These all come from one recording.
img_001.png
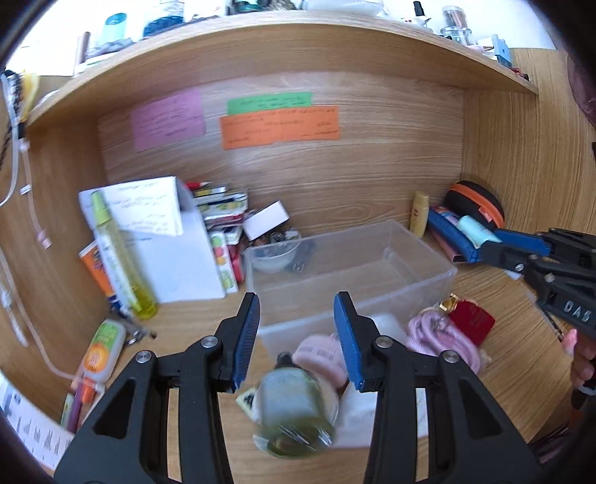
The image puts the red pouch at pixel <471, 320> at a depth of 22.6 cm.
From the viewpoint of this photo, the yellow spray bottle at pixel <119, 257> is 25.5 cm away.
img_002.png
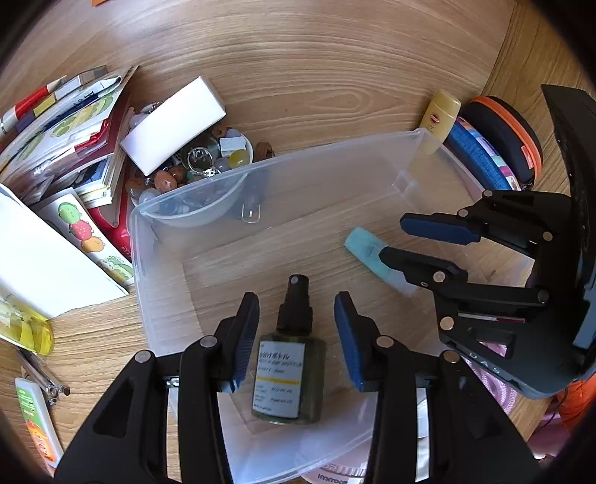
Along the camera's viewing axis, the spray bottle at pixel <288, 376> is 10.1 cm out.
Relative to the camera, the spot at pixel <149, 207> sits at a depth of 11.3 cm.
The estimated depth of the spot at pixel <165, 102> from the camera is 10.4 cm.
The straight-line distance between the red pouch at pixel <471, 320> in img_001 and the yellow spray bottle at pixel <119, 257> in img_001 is 49.3 cm.
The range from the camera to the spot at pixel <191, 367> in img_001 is 6.0 cm.
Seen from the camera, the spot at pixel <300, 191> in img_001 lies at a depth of 42.0 cm.
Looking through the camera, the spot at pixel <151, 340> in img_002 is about 7.9 cm away.
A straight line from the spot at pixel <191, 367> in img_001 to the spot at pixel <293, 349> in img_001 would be 19.4 cm long.
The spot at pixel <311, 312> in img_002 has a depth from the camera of 13.4 cm.
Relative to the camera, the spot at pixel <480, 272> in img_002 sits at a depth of 19.4 cm.
